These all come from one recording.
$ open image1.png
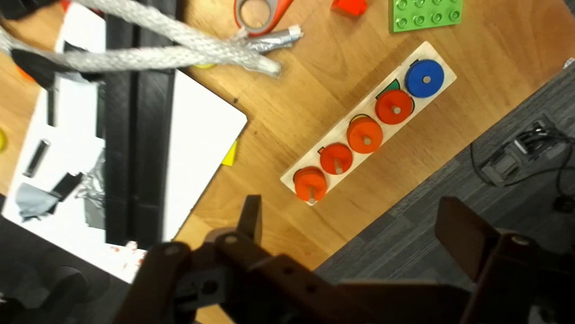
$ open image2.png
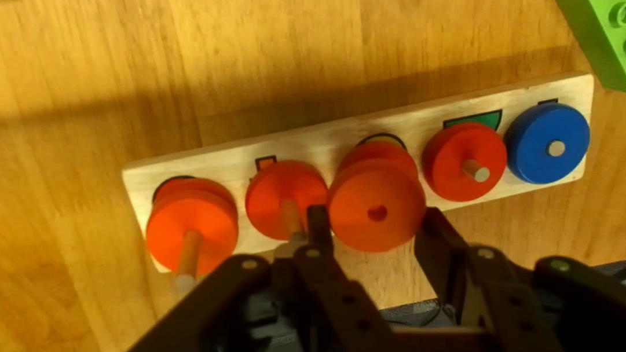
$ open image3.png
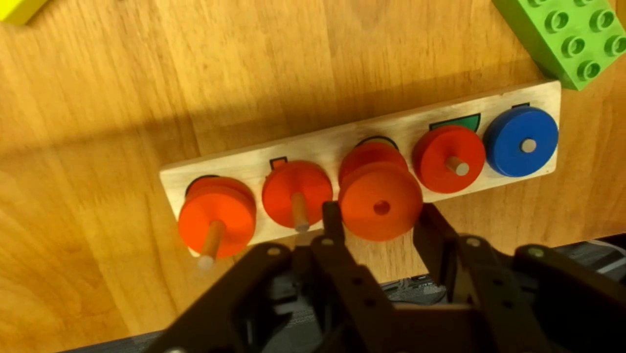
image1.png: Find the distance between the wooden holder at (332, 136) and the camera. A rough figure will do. I'd say 37 cm.
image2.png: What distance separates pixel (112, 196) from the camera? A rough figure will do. 19 cm, roughly.
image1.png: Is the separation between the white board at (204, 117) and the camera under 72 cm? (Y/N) Y
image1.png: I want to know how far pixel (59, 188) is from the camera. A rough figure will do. Looks like 41 cm.
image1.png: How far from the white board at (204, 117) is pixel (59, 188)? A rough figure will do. Roughly 21 cm in a straight line.
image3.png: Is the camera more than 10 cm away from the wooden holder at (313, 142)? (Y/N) Y
